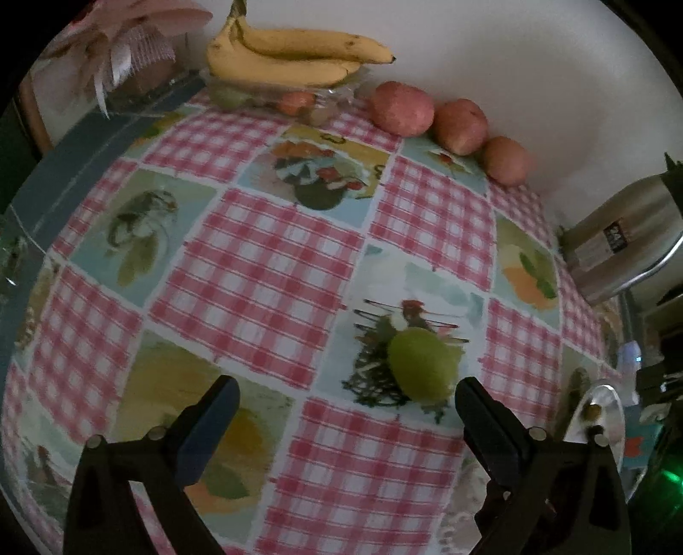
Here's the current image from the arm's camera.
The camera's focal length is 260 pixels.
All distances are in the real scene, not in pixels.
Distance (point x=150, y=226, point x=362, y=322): 7.3 inches
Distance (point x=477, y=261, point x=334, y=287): 5.4 inches
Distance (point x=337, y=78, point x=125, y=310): 11.2 inches
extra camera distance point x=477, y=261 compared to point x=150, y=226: 2.2 inches
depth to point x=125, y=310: 5.4 inches
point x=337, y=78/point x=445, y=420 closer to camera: point x=445, y=420
